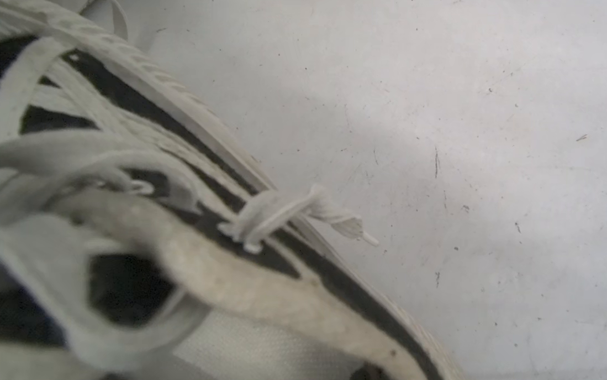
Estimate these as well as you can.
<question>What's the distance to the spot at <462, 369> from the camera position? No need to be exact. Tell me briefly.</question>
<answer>Roughly 16 centimeters.</answer>
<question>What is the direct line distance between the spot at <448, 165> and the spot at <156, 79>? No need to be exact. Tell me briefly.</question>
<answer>15 centimeters or so.</answer>
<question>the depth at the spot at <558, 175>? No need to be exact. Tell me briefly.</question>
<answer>Approximately 18 centimeters.</answer>
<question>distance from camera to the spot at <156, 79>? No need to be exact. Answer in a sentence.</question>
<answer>The camera is 12 centimeters from the spot at <156, 79>.</answer>
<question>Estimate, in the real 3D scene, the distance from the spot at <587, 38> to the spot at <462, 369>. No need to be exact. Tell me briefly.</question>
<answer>Just about 21 centimeters.</answer>
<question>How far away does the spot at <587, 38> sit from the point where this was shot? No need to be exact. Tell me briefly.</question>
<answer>Looks like 21 centimeters.</answer>
